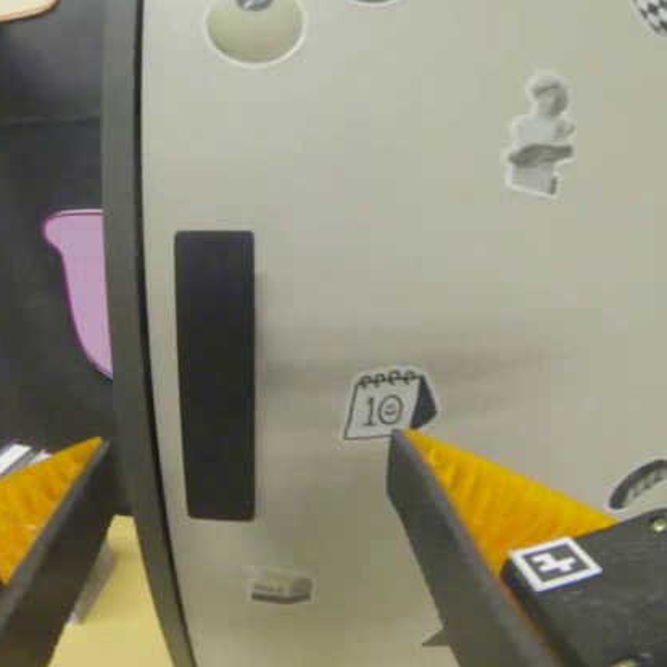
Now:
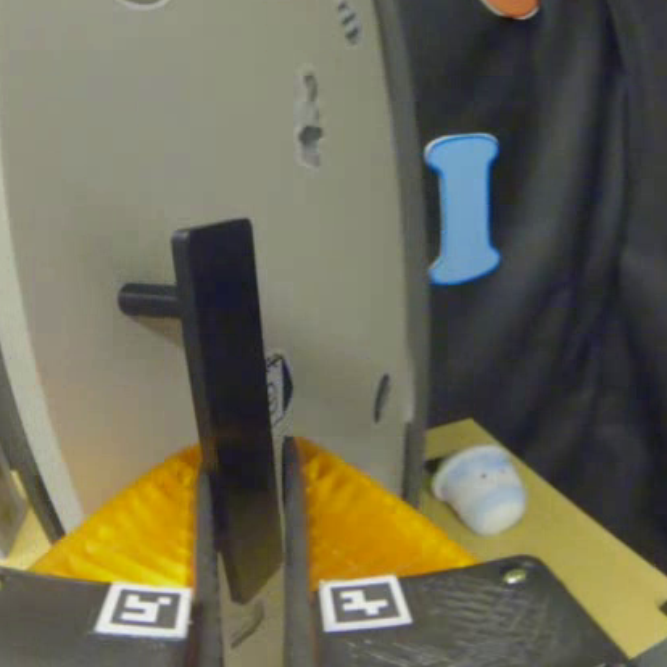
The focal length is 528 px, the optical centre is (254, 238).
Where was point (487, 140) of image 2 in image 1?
out of view
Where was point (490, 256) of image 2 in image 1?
out of view
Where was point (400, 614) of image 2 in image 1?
on the gripper
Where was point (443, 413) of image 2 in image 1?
hidden
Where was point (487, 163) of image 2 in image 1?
out of view
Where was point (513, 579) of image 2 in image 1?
on the gripper
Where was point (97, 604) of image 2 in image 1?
on the gripper
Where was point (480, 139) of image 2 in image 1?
out of view
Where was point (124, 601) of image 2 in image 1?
on the gripper
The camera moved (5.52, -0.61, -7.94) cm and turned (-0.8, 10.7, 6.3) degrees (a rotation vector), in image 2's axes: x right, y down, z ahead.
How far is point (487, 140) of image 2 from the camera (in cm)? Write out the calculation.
Match in image 1: out of view, so can't triangulate
Estimated depth ~ 88.1 cm
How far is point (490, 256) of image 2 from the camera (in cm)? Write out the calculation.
Match in image 1: out of view, so can't triangulate
Estimated depth ~ 91.7 cm
